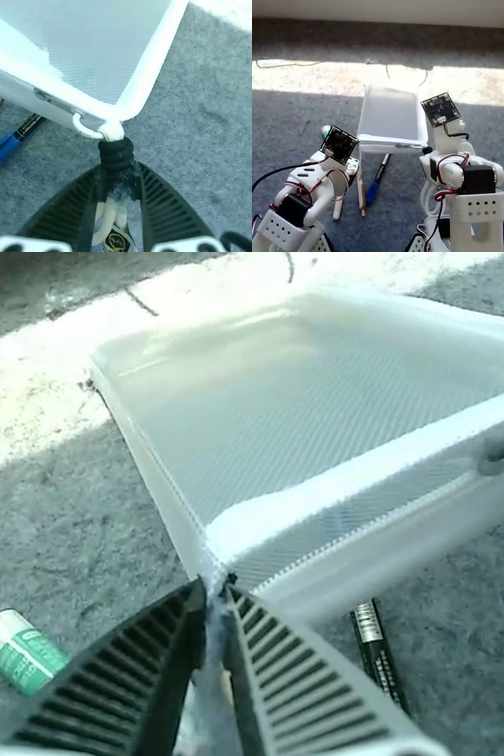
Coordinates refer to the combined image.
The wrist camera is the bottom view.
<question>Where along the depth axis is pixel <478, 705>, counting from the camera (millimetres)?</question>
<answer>202 millimetres</answer>
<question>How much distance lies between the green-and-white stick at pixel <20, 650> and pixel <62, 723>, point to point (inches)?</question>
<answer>5.1 inches</answer>
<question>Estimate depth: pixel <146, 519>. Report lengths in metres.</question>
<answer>0.248 metres</answer>
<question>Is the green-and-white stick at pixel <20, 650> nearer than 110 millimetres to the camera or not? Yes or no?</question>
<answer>No</answer>
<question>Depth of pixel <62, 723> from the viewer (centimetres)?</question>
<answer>8.3 centimetres</answer>
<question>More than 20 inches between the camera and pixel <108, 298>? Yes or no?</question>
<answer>No</answer>
